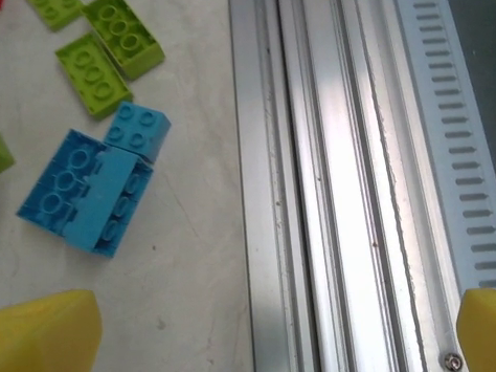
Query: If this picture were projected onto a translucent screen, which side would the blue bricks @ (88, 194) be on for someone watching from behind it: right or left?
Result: Right.
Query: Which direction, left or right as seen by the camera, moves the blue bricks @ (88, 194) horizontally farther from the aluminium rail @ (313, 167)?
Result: Left.
